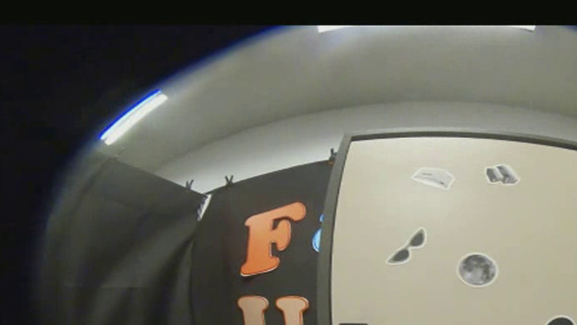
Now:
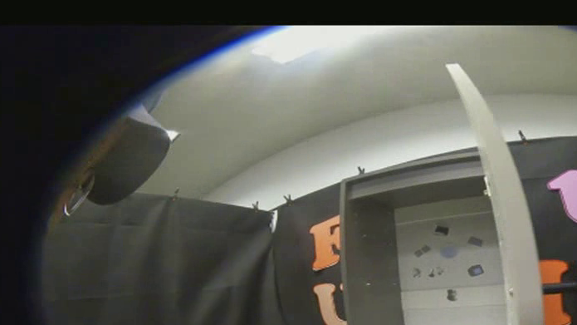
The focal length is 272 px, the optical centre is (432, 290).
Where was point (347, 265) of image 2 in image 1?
[287, 279]
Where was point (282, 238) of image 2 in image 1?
[208, 230]
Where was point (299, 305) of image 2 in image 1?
[219, 321]
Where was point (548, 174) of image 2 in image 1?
hidden
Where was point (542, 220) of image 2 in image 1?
hidden
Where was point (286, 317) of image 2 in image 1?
out of view
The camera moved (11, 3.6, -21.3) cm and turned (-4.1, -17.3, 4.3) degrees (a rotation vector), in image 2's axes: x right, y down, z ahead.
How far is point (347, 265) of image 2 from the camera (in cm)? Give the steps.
Match in image 1: (287, 279)
Lens distortion: too large to triangulate
Depth ≈ 70.9 cm
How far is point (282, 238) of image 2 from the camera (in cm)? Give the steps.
Match in image 1: (208, 230)
Lens distortion: too large to triangulate
Depth ≈ 131.5 cm
